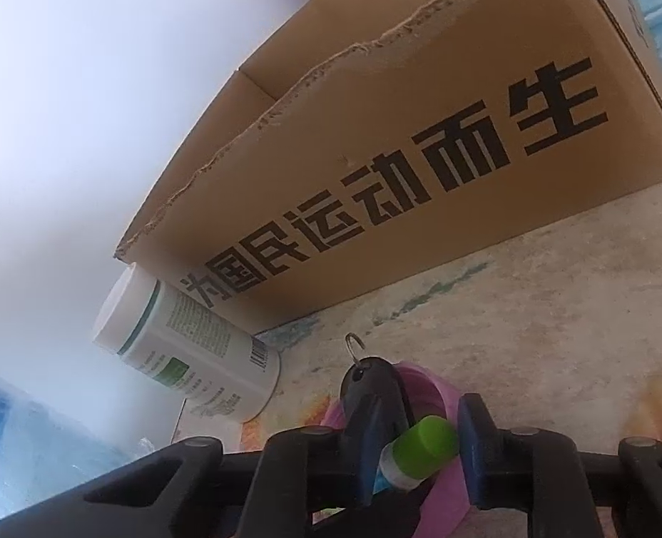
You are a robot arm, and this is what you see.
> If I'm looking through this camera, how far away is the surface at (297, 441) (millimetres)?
roughly 92 mm
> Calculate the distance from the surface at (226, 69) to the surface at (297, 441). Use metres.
roughly 1.238 m
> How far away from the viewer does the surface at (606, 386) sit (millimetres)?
roughly 150 mm
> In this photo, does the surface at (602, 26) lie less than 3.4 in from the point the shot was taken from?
no
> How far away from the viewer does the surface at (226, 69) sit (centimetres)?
roughly 119.7 cm
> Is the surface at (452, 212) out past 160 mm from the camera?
yes
